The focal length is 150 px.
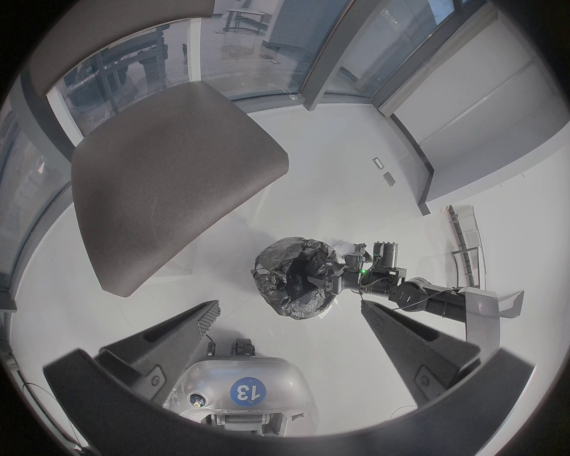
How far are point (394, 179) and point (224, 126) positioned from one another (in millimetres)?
1472

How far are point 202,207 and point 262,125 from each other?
35.04 inches

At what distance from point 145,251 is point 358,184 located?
1125mm

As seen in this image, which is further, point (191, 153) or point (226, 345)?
point (226, 345)

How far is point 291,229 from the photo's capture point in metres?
0.730

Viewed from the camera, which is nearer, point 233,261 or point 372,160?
point 233,261

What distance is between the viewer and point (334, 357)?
2.079ft

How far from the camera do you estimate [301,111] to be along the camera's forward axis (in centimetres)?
101.5

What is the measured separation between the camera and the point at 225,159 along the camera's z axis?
22.8 cm

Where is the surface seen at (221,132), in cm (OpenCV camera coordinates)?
(-11.4, -17.3, 23.9)

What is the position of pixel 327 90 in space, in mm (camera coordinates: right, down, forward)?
(395, -1270, 1097)

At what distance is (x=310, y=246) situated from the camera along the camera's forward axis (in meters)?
0.461

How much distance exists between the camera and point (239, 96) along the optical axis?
0.737m

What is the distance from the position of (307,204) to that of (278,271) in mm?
470

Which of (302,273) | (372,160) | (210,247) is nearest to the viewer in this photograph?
(302,273)

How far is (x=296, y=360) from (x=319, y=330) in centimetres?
18.1

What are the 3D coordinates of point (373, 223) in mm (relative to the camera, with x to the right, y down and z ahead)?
(579, -30, 927)

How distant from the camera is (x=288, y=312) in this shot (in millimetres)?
384

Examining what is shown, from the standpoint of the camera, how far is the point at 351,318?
2.353 feet

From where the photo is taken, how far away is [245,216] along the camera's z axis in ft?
2.213

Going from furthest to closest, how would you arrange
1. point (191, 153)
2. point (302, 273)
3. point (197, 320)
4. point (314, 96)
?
point (314, 96) → point (302, 273) → point (191, 153) → point (197, 320)

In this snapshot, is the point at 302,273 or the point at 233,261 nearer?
the point at 302,273

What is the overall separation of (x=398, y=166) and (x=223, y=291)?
181.2 cm
